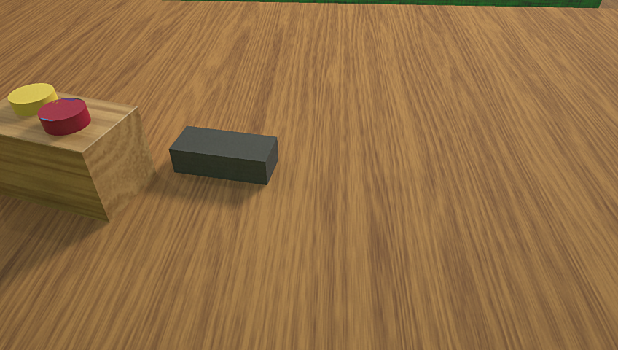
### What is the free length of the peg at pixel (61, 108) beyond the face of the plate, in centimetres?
1.1

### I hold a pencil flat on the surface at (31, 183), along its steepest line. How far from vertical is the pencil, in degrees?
0

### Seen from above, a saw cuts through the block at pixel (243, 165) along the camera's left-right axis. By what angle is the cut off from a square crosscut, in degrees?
78

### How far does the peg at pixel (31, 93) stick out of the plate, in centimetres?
0.9

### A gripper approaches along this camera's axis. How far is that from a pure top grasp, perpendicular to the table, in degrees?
51

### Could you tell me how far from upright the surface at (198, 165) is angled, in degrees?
0

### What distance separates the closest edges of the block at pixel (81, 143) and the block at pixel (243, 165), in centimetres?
1.3

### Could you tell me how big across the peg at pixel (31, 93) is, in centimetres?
2.7

